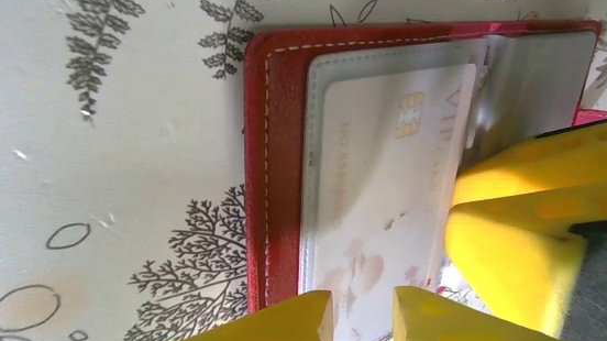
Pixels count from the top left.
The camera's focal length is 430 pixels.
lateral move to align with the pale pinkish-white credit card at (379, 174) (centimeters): right 0.4
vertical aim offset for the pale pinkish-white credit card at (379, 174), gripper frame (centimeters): up 2.0
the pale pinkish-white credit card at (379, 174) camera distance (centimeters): 10.8
